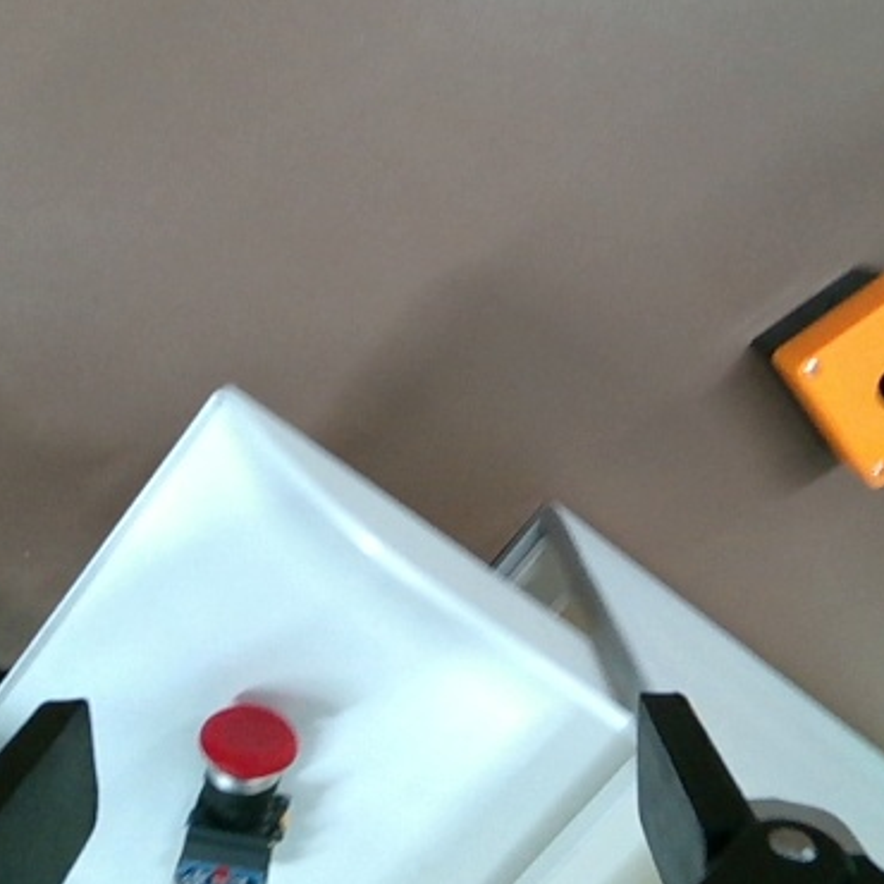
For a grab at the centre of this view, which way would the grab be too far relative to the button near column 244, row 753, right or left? right
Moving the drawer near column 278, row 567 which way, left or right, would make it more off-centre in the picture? left
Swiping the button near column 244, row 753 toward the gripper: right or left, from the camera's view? right
